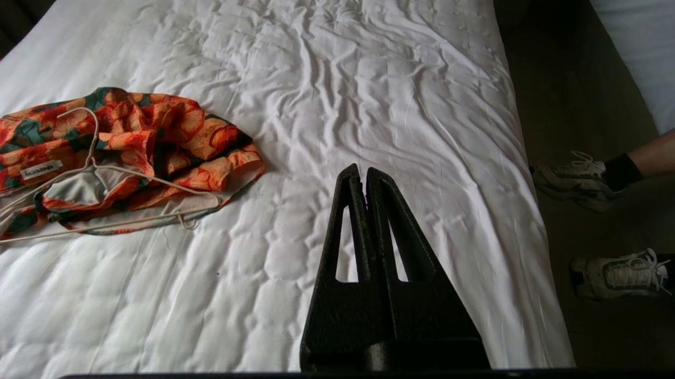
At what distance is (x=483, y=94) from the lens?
28.05 inches

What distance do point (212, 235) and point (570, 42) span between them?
180.7 cm

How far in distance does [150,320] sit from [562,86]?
1.90 meters

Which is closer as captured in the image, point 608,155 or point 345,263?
point 345,263

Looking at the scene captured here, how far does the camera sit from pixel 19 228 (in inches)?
21.42

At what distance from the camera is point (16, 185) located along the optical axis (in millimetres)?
551

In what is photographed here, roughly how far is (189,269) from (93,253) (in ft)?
0.52

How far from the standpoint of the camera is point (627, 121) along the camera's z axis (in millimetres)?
1146

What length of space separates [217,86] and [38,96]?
37.1cm

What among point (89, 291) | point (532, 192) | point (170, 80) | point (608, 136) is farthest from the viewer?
point (608, 136)

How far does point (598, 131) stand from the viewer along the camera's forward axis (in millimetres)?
1315

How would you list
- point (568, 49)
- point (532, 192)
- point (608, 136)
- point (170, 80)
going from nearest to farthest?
point (532, 192), point (170, 80), point (608, 136), point (568, 49)

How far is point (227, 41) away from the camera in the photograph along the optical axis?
2.678 ft

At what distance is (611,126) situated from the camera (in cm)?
123.6

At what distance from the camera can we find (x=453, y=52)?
78.0 centimetres

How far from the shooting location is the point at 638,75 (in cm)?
110.6

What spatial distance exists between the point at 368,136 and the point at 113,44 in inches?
26.11

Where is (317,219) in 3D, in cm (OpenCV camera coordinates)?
(-3.4, 4.6, 56.0)

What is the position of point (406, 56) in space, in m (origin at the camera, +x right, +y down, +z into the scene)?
(0.157, -0.310, 0.775)

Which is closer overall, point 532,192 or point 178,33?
point 532,192

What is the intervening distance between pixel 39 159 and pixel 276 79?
0.44 m

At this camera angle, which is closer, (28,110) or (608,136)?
(28,110)

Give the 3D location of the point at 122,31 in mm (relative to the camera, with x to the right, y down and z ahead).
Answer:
(-534, -397, 832)
